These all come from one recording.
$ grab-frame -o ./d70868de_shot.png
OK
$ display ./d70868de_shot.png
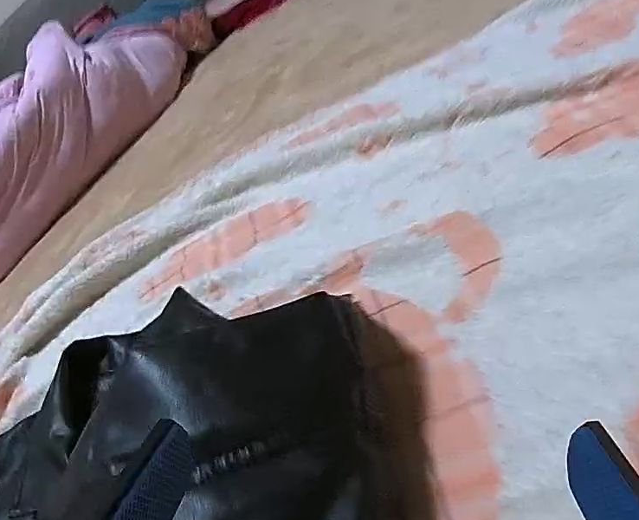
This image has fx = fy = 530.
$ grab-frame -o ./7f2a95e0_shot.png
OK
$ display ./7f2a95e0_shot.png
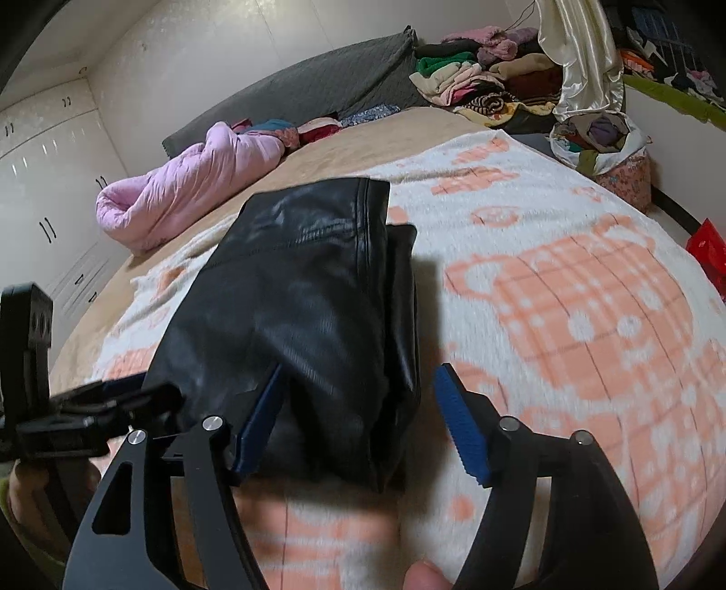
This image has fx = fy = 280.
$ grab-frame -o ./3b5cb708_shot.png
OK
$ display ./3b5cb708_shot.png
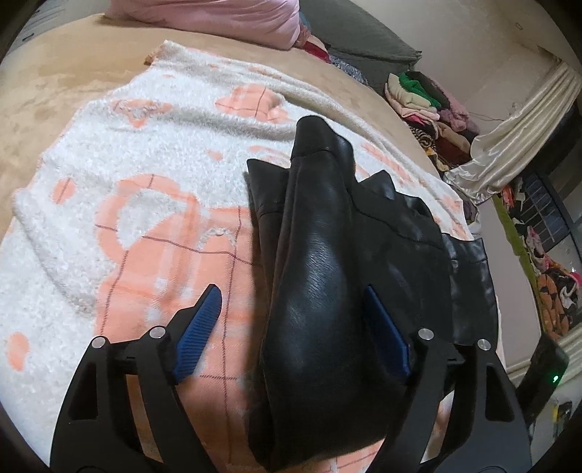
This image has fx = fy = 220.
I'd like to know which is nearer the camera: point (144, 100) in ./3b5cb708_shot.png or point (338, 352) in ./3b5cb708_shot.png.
point (338, 352) in ./3b5cb708_shot.png

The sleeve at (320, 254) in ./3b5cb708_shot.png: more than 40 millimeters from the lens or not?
yep

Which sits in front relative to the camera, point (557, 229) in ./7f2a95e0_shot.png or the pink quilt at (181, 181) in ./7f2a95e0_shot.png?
point (557, 229) in ./7f2a95e0_shot.png

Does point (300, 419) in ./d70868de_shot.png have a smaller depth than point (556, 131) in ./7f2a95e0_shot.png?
yep

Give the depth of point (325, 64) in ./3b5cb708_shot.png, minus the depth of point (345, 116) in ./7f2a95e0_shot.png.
-578 millimeters

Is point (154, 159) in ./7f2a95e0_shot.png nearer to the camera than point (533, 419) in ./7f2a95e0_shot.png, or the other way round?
point (533, 419) in ./7f2a95e0_shot.png

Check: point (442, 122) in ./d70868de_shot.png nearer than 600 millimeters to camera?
yep

